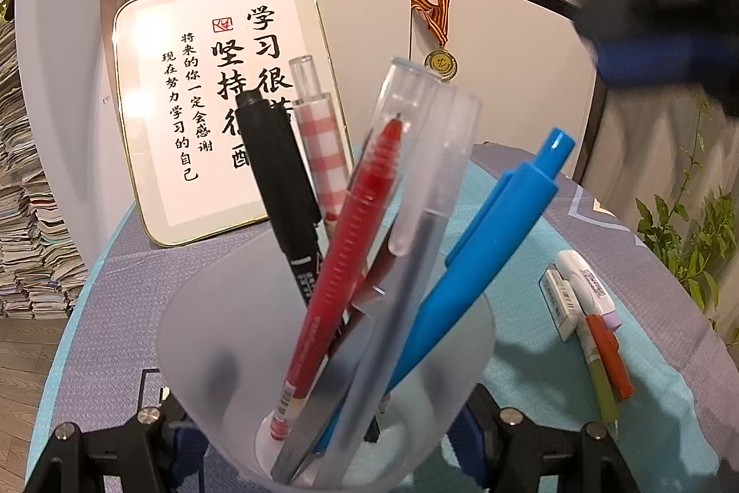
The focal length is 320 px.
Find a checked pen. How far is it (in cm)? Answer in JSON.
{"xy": [322, 138], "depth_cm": 7.3}
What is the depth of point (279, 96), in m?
0.24
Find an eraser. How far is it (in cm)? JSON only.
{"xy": [560, 302], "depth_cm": 17.2}
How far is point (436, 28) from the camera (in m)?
0.43
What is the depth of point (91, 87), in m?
0.36
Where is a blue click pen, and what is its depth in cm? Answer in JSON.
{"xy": [483, 242], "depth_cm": 5.8}
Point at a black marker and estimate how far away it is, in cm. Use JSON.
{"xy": [281, 174], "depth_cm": 7.1}
